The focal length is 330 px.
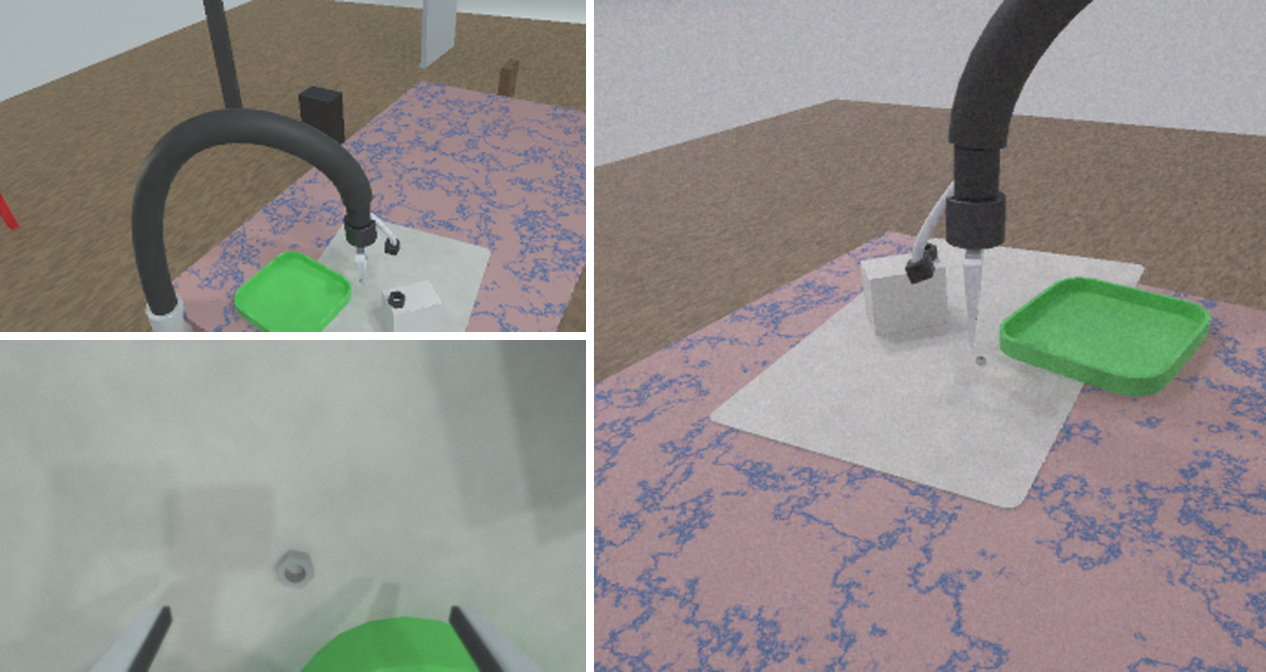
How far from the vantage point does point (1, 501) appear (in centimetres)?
13.4

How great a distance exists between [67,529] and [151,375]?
0.241 feet

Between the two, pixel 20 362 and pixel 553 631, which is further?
pixel 553 631

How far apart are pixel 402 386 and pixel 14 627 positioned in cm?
19.9

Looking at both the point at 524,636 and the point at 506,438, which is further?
the point at 524,636

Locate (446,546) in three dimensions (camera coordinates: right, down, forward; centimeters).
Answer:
(5.8, 1.5, 12.6)

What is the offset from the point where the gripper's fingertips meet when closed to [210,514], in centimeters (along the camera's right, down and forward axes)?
(-3.7, -2.6, 3.8)

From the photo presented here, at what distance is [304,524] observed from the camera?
12.7 cm

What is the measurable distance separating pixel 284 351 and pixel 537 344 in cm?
7.7

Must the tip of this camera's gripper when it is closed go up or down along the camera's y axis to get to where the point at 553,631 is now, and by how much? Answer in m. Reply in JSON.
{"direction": "down", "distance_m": 0.022}

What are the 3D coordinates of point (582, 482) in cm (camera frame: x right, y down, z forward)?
(10.0, -0.8, 11.4)

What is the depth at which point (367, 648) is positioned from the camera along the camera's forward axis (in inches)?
5.02

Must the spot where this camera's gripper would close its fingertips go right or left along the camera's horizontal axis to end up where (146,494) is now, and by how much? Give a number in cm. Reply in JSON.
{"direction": "left", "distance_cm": 6.1}

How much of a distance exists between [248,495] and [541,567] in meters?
0.12

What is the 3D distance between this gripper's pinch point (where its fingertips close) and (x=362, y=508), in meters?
0.05

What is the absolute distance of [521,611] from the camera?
0.436 ft

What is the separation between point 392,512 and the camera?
0.12 metres

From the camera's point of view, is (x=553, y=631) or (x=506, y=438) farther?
(x=553, y=631)

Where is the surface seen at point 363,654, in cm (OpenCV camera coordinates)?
(2.7, 5.6, 12.6)

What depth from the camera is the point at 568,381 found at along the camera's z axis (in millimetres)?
104

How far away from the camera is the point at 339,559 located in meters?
0.13

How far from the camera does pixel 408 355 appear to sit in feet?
0.34

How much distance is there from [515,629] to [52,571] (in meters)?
0.20

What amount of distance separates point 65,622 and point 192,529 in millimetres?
82

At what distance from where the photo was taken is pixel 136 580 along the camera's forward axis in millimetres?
142
